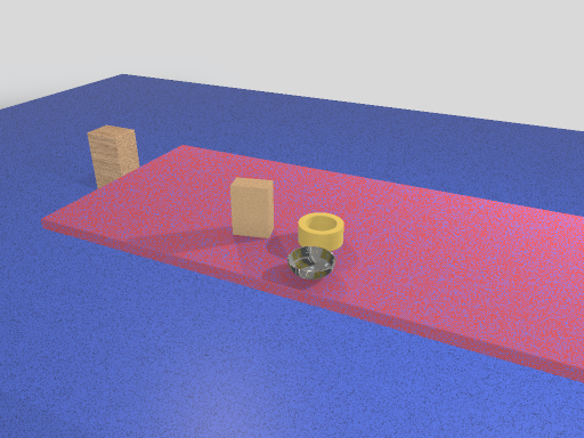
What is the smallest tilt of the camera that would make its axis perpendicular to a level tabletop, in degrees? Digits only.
62
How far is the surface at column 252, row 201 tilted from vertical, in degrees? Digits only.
0
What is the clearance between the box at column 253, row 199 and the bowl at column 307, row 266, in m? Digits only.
0.12
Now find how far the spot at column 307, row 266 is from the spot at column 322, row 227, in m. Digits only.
0.17
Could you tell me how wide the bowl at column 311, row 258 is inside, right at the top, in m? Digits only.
0.10
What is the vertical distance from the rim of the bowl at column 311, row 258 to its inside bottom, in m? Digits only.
0.03
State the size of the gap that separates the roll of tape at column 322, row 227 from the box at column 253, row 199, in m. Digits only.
0.07
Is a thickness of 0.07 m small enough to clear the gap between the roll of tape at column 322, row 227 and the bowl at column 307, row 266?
Nope
